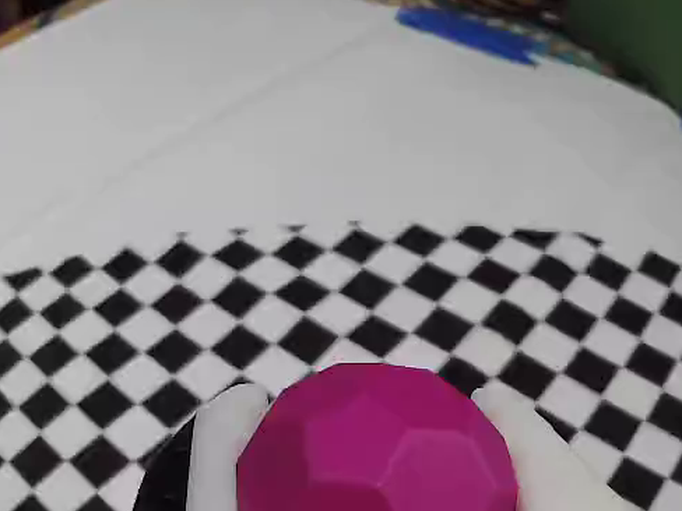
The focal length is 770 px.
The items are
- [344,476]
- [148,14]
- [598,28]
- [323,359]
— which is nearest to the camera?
[344,476]

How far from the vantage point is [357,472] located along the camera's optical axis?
0.268 feet

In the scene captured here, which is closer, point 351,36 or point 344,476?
point 344,476

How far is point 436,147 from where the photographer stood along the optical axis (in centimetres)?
41.6

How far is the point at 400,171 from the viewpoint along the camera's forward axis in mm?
401

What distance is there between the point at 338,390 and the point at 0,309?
29.1 cm

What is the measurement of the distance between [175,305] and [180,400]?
0.05m

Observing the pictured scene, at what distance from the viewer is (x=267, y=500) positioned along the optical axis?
0.281 feet

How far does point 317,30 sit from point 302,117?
0.13m

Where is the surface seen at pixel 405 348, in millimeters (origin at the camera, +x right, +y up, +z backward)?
(26, -37, -308)

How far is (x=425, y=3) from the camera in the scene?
57.5 centimetres

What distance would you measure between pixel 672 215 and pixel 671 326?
0.08 m

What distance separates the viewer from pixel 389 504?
80 mm

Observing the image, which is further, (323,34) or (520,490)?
(323,34)

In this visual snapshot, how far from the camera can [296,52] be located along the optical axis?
1.670 feet

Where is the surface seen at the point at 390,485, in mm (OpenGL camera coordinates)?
(5, -25, -81)

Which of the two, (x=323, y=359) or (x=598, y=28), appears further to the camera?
(x=598, y=28)

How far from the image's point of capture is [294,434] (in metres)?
0.09

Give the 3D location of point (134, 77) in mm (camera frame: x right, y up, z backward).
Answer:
(-143, 122, -494)

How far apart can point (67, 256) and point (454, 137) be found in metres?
0.22

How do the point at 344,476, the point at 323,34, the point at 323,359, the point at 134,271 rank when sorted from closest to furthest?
1. the point at 344,476
2. the point at 323,359
3. the point at 134,271
4. the point at 323,34

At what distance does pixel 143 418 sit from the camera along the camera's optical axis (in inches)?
11.21

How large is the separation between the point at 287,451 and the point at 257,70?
432mm
